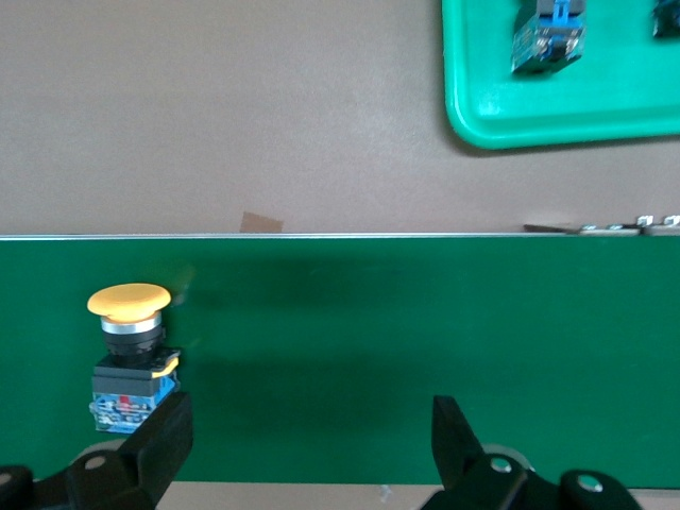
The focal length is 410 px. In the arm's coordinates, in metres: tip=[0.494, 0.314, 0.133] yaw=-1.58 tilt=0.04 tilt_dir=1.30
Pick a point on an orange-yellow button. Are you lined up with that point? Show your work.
Orange-yellow button: at (129, 303)
Where the gripper would land: (327, 350)
Error right in the picture ≈ -0.099 m
Error up in the picture ≈ 0.033 m
Picture right, in the arm's axes = (cos(yaw), sin(yaw)) = (cos(-1.58), sin(-1.58)) = (-0.009, -1.000)
Picture up, in the arm's axes = (-sin(yaw), cos(yaw)) = (1.000, -0.009)
Move = error right × picture right + error up × picture up = -0.099 × (-0.009, -1.000) + 0.033 × (1.000, -0.009) = (0.034, 0.099) m
Goal = tip + move = (0.494, 0.314) + (0.034, 0.099) = (0.528, 0.413) m
Distance to move = √(0.034² + 0.099²) = 0.105 m
Lined up (within 0.02 m)? 0.105 ≥ 0.02, so no
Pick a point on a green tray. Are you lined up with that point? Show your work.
Green tray: at (619, 92)
Where the gripper would land: (327, 350)
Error right in the picture ≈ 0.197 m
Error up in the picture ≈ 0.156 m
Picture right, in the arm's axes = (cos(yaw), sin(yaw)) = (cos(-1.58), sin(-1.58)) = (-0.009, -1.000)
Picture up, in the arm's axes = (-sin(yaw), cos(yaw)) = (1.000, -0.009)
Move = error right × picture right + error up × picture up = 0.197 × (-0.009, -1.000) + 0.156 × (1.000, -0.009) = (0.154, -0.198) m
Goal = tip + move = (0.494, 0.314) + (0.154, -0.198) = (0.648, 0.116) m
Distance to move = √(0.154² + (-0.198)²) = 0.251 m
Lined up (within 0.02 m)? 0.251 ≥ 0.02, so no
